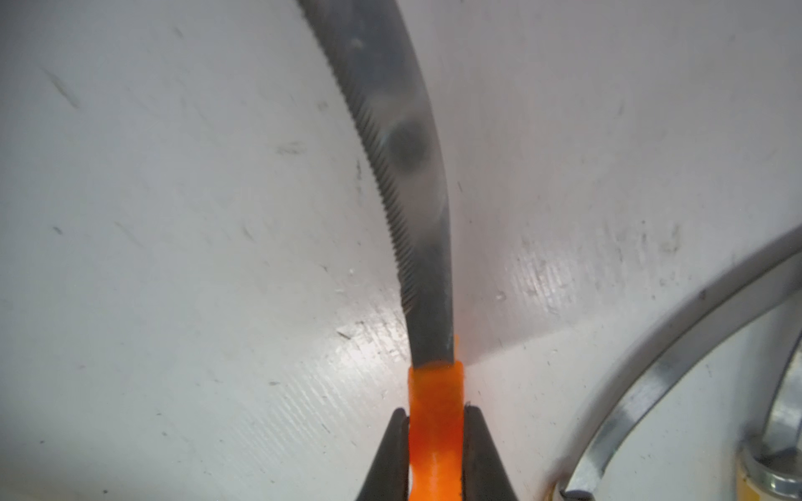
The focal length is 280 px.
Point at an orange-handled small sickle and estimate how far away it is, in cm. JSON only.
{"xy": [435, 380], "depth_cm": 7.8}
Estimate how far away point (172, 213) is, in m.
0.088
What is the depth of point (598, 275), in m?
0.087
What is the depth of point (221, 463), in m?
0.136
